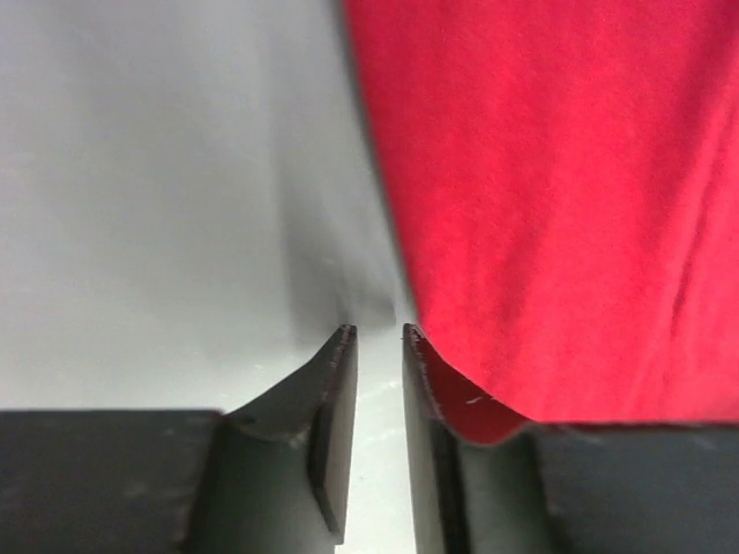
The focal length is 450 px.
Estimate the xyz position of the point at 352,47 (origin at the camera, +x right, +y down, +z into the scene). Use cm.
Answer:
(-0.5, -5.4, 10.5)

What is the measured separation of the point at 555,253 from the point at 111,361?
145mm

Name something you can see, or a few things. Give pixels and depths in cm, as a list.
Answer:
- cloth (554,196): 14.4 cm

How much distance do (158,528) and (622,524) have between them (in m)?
0.03

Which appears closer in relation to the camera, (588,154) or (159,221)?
(159,221)

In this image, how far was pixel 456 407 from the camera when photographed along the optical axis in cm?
8.0

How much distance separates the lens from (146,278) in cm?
11.7

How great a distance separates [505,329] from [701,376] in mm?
152

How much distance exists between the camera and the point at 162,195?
0.11m

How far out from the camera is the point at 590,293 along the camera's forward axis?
175mm

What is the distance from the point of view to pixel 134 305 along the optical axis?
120 millimetres

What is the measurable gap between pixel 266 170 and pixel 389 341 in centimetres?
7.3

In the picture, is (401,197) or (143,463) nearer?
(143,463)

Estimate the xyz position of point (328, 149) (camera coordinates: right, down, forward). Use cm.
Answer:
(-1.2, -3.3, 11.5)

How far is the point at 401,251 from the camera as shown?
14.0 cm

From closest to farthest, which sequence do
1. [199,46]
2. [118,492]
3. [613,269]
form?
[118,492] < [199,46] < [613,269]

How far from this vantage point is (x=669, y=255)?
177mm

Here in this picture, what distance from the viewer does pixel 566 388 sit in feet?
0.67
